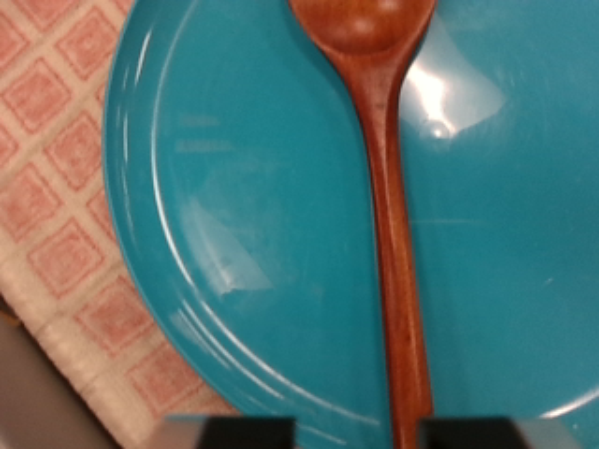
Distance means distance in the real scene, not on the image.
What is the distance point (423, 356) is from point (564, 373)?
36 millimetres

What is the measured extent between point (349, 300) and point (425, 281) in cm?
2.1

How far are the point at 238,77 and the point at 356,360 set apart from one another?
8.3 cm

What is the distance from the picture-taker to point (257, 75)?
15.8cm

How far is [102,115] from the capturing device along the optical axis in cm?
16.6

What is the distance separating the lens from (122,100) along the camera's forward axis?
156mm

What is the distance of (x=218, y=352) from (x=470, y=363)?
0.213 ft

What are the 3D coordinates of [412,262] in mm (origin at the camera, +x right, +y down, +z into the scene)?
(26, 10, 144)

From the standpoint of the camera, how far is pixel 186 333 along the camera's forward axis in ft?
0.492

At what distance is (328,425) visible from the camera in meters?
0.147

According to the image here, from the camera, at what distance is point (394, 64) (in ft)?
0.492

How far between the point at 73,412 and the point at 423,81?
13.0 centimetres

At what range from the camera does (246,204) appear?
0.509 feet

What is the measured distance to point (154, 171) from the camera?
0.157 meters

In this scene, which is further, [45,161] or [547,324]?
[45,161]

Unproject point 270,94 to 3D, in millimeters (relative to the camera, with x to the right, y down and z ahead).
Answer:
(-11, -35, 158)

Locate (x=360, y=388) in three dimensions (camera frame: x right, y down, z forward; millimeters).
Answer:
(13, 42, 148)

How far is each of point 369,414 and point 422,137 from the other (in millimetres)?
74

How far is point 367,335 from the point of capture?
14.9cm
